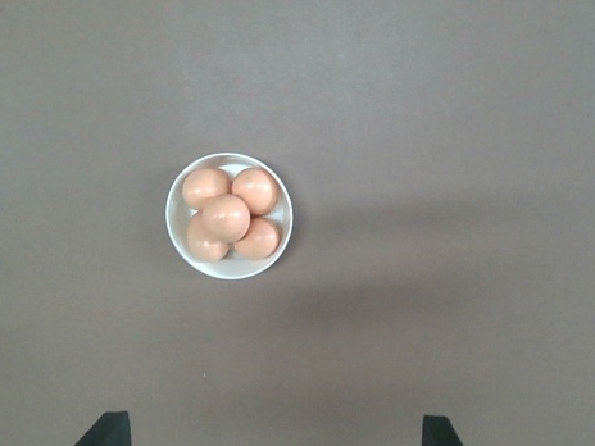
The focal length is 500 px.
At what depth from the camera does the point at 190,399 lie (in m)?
0.552

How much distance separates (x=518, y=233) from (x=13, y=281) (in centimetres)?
53.7

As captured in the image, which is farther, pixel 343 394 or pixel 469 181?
pixel 343 394

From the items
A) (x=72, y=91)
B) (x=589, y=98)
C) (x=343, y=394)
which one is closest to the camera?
(x=589, y=98)

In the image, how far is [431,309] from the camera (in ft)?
1.686

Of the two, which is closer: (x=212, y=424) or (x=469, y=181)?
(x=469, y=181)

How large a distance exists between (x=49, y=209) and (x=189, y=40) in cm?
22.7

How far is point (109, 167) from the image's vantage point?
0.513 m

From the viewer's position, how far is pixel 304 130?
492 mm

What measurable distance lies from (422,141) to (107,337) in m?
0.395

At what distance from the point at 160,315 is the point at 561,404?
44.7 centimetres

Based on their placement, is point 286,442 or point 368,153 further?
point 286,442

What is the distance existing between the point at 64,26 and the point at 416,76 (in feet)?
1.119

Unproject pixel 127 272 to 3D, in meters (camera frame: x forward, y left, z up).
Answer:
(0.532, 0.180, -0.053)

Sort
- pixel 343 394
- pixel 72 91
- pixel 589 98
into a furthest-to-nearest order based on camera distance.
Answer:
pixel 343 394 > pixel 72 91 > pixel 589 98

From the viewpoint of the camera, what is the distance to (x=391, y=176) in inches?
19.42

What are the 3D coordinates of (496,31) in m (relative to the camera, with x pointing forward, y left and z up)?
(0.463, -0.186, 0.179)

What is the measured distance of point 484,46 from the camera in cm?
46.6

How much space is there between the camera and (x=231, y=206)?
0.437 meters

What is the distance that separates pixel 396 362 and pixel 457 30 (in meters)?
0.339

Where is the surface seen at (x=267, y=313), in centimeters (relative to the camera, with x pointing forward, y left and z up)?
(52.8, 3.2, -9.7)

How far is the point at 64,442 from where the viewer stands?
0.574m

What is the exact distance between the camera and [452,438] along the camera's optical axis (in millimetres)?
127
